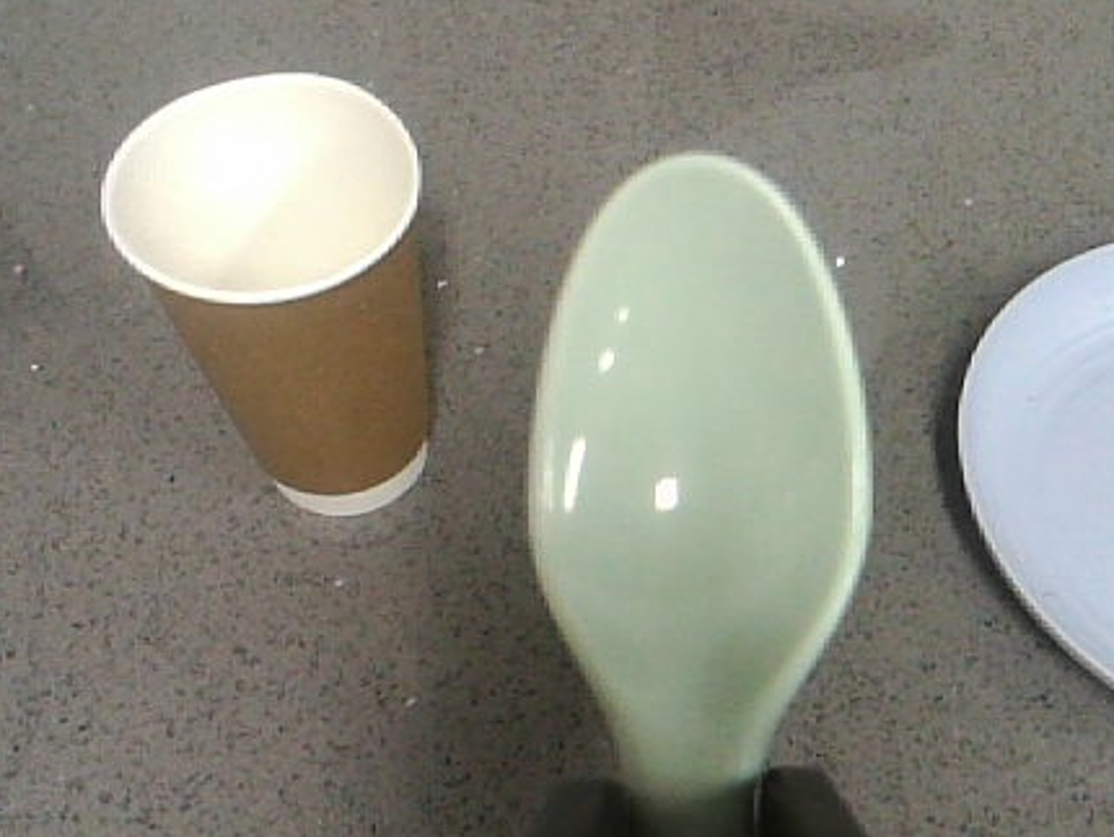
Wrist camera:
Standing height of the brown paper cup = 128 mm
